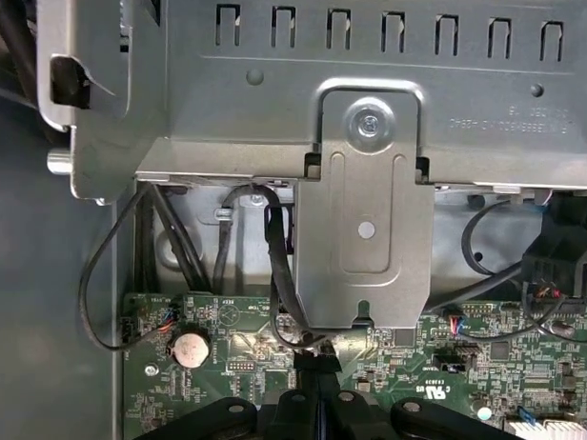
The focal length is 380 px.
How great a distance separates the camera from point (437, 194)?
231 mm

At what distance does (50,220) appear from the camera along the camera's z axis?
5.84 inches

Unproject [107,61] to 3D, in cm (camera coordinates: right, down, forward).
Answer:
(-4.2, -3.5, 8.4)

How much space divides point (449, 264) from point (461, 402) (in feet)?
0.273

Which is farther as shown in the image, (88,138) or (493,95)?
(493,95)

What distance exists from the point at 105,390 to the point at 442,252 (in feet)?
0.685

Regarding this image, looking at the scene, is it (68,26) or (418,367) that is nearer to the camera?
(68,26)

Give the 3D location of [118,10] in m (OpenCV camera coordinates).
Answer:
(-0.041, -0.050, 0.089)

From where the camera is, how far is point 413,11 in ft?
0.431

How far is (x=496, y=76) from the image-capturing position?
0.134 m

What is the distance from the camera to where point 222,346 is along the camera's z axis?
0.217 metres

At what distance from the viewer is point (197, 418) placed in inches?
3.74

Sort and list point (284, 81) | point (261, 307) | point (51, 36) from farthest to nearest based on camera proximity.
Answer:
point (261, 307)
point (284, 81)
point (51, 36)

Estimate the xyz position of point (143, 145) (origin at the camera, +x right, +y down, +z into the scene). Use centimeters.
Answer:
(-4.3, -2.1, 10.7)

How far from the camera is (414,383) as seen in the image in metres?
0.222

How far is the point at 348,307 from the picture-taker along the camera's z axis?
0.442 feet

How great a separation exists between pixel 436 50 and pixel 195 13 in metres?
0.084

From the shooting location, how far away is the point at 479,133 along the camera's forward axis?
5.32 inches

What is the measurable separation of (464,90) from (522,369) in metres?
0.180

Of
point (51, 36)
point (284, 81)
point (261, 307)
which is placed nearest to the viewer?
point (51, 36)

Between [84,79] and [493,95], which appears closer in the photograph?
[84,79]

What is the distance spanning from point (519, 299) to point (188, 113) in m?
0.218

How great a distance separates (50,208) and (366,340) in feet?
0.570
